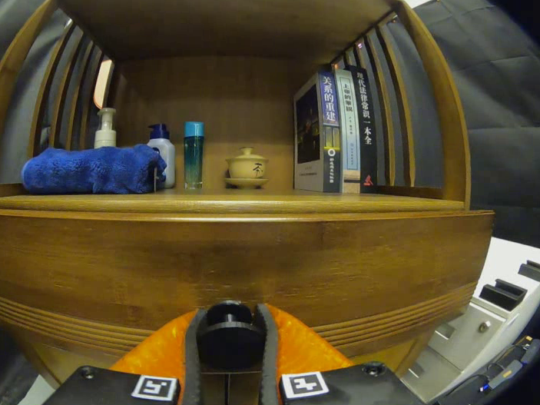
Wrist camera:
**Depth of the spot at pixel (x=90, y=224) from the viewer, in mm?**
About 143 mm from the camera.

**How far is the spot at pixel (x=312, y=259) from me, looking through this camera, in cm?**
18.3 cm from the camera.

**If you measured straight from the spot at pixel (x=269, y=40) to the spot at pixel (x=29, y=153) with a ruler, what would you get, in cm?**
They're about 53.4 cm apart.

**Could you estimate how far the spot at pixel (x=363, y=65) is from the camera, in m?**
It's roughly 0.410 m from the lens.

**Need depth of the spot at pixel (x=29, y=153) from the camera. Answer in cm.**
Estimated at 21.9 cm.

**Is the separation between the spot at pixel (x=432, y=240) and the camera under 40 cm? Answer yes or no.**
Yes.

